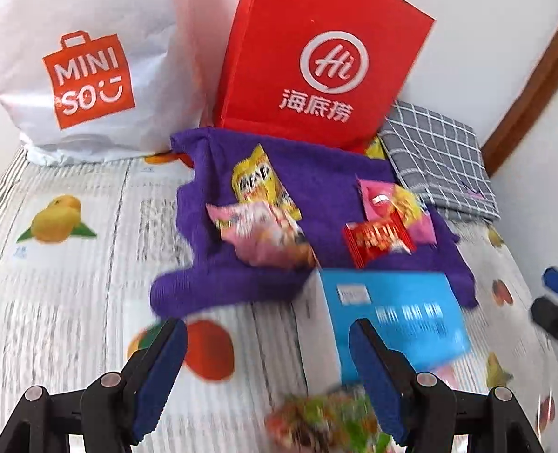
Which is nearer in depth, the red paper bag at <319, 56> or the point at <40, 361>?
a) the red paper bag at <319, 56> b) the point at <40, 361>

b) the point at <40, 361>

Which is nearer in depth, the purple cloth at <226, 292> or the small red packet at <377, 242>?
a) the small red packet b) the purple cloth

b) the purple cloth

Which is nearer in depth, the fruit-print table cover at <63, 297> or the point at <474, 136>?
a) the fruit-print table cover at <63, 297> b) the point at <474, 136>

a) the fruit-print table cover at <63, 297>

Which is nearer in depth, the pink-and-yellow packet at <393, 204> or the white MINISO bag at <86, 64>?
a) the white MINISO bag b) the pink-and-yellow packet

a) the white MINISO bag

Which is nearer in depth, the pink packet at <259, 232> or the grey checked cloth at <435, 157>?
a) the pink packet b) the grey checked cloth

a) the pink packet

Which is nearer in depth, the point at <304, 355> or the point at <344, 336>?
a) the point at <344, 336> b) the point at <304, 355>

a) the point at <344, 336>

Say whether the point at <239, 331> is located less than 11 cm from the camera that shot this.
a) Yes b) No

b) No

